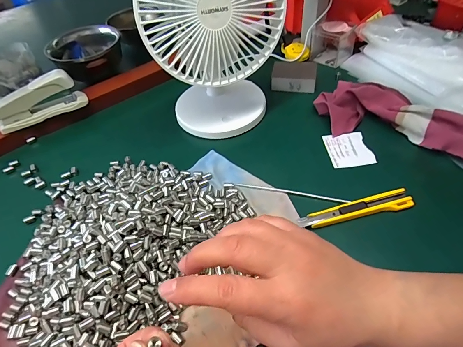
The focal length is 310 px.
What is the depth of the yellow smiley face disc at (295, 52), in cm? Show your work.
Opposite edges: (281, 51), (310, 51)
Actual size ≈ 5.2 cm
Apparent size = 310 - 281 = 29 px
Depth = focal length · actual size / apparent size = 310 · 5.2 / 29 = 55.6 cm
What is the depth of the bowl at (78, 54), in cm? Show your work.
Opposite edges: (44, 53), (122, 53)
Actual size ≈ 14.0 cm
Apparent size = 122 - 44 = 78 px
Depth = focal length · actual size / apparent size = 310 · 14.0 / 78 = 55.6 cm
